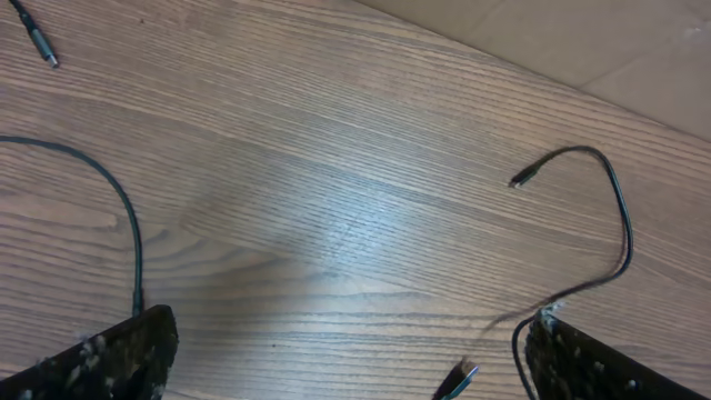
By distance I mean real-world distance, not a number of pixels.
Judging from the image, how far is the spot at (403,293) from the spot at (261,316)? Answer: 129 mm
Checking: how far is the spot at (461,155) from the spot at (429,190)? Answer: 51 mm
How far back from the lens is the spot at (242,175)? Answer: 312 mm
Please tell me the depth of the spot at (461,155) as seen from the camera. Answer: 360 mm
Report the depth value at the spot at (403,293). Answer: 336 mm
Is the spot at (433,66) at less than 200 mm from the camera? Answer yes or no. Answer: no
Camera-to-spot at (261,316) range? Answer: 307 mm
